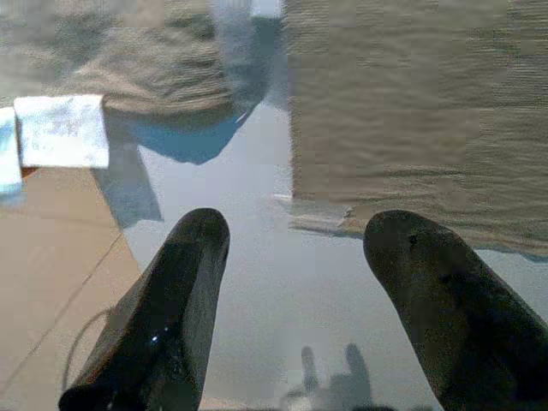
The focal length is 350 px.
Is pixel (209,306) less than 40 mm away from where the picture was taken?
nope
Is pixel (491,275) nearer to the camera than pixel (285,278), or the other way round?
Pixel (491,275) is nearer the lens.
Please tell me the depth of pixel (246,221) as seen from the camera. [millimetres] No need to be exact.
Depth: 327 mm.
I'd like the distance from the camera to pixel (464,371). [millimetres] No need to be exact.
It's about 65 mm away.
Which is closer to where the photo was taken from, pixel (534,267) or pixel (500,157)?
Pixel (500,157) is nearer the lens.
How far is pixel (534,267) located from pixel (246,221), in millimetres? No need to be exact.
roughly 237 mm
